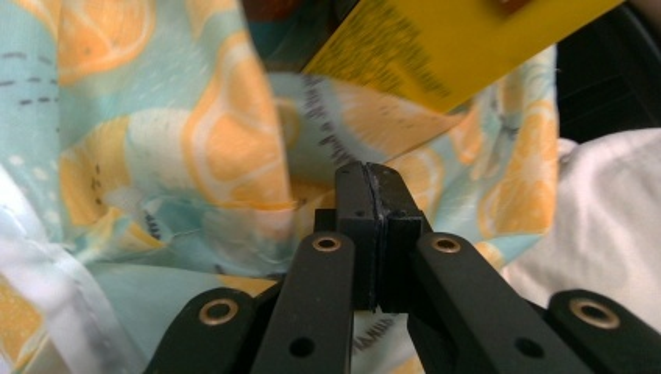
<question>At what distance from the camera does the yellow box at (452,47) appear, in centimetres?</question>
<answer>8.5 centimetres</answer>
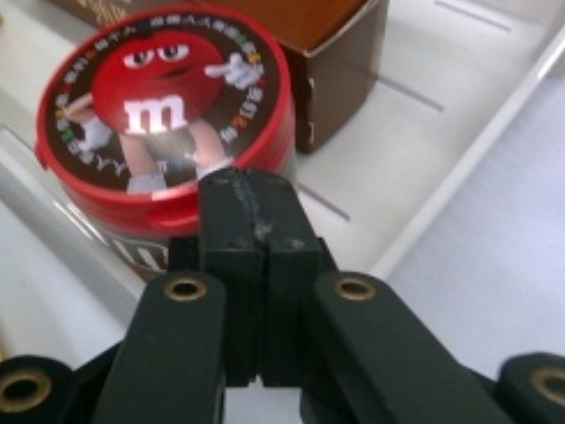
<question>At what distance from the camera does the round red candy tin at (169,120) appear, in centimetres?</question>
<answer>11.6 centimetres</answer>
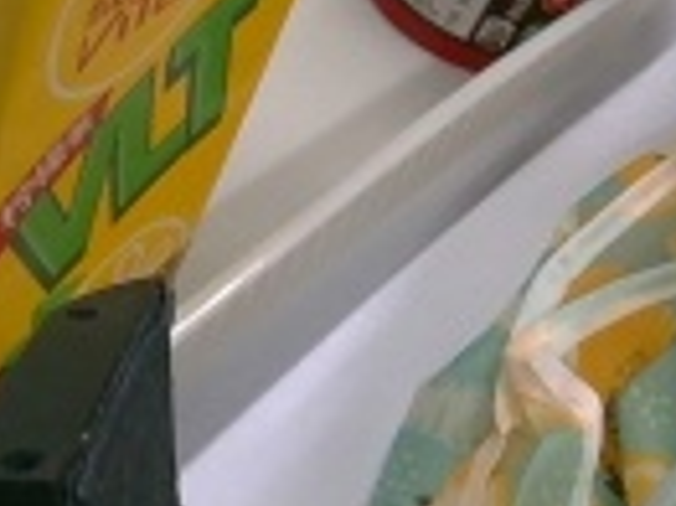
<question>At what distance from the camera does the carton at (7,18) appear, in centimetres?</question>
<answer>11.8 centimetres</answer>
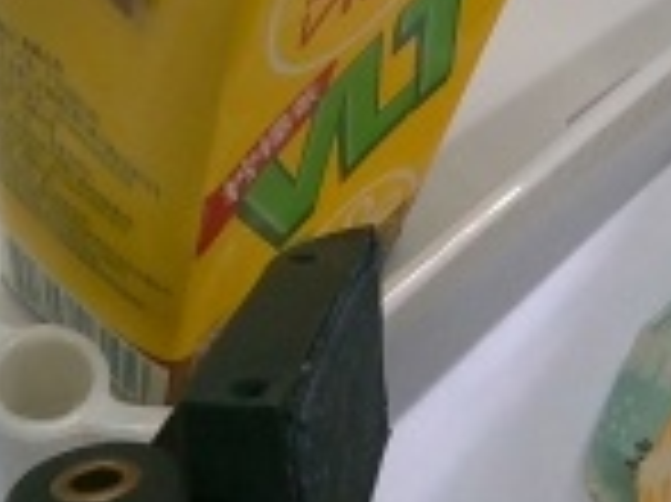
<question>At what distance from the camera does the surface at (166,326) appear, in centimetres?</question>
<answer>14.9 centimetres</answer>
